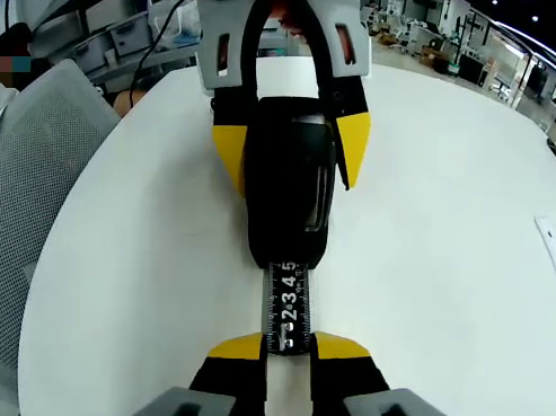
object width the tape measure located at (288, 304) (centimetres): 2.1
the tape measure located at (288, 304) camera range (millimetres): 121
